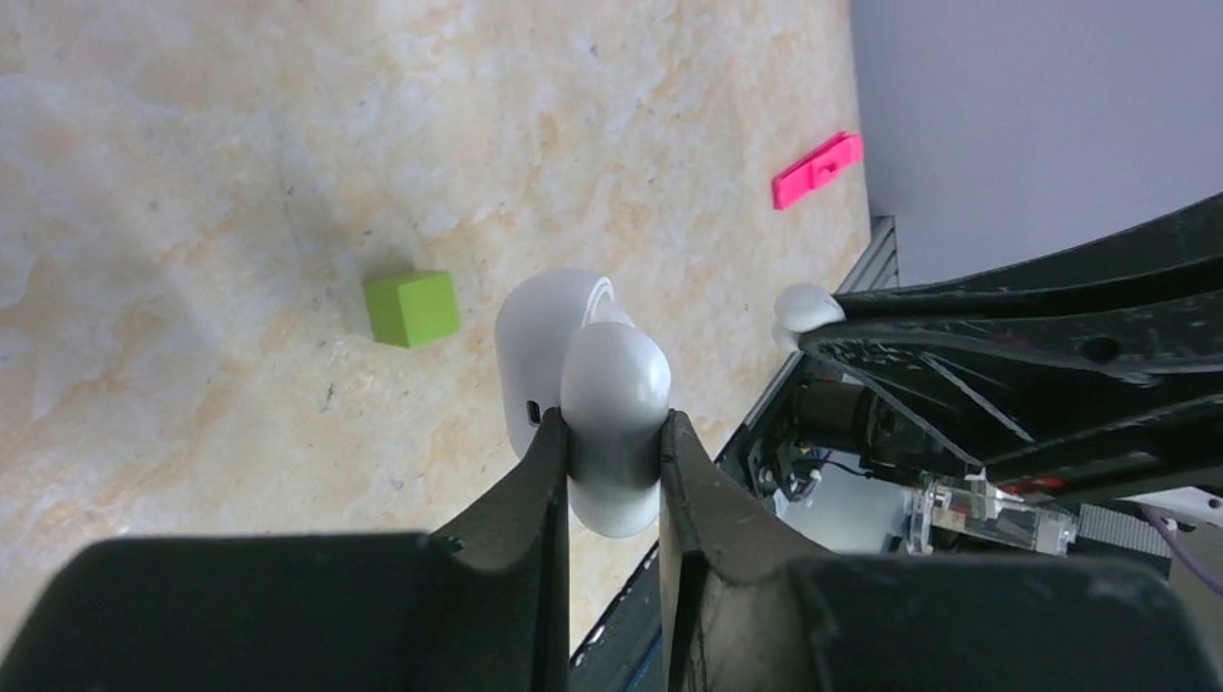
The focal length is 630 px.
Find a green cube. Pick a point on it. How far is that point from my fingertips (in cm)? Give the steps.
Where the fingertips would meet: pixel (621, 427), depth ≈ 14.9 cm
Green cube: pixel (410, 299), depth ≈ 23.8 cm
Forward = object depth - fingertip depth = 23.8 - 14.9 = 8.9 cm
Right of the fingertips ≈ -8.1 cm
Down from the fingertips ≈ -3.7 cm
Distance = √(forward² + right² + down²) = √(8.9² + (-8.1)² + (-3.7)²) = 12.6 cm
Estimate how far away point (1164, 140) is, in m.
0.559
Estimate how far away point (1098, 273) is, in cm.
17.6
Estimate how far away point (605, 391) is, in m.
0.125
